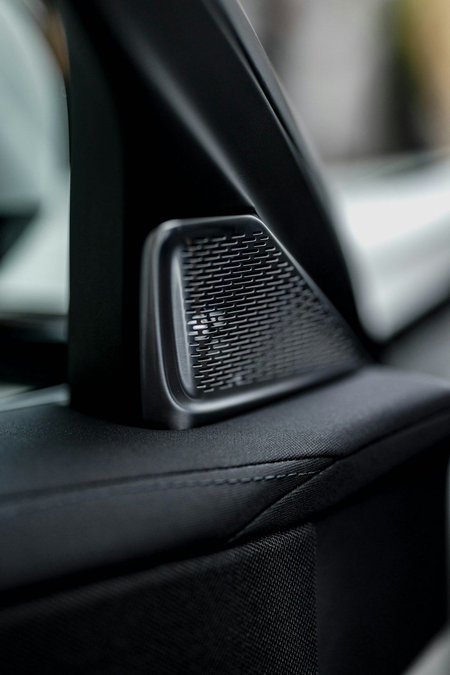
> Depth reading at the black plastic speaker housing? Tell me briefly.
The camera is 43.8 cm from the black plastic speaker housing.
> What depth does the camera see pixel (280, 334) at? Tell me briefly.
Close to 46.4 cm.
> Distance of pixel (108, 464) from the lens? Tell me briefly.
It's 38.4 cm away.
